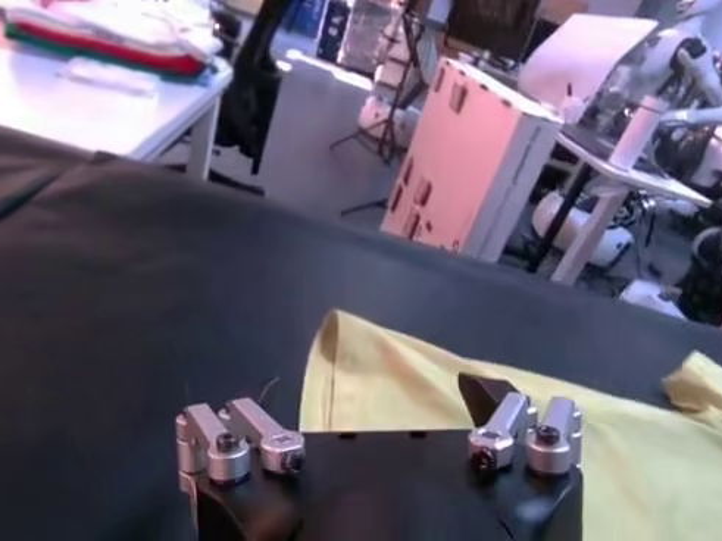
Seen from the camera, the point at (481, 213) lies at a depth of 1.205m.
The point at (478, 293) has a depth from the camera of 0.497m.
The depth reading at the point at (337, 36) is 6.161m.
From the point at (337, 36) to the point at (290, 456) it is 6.747m.
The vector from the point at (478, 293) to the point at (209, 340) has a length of 0.282m.
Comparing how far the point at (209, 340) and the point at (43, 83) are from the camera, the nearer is the point at (209, 340).
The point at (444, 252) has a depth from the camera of 0.549m.
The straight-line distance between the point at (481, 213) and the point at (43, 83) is 0.930m.
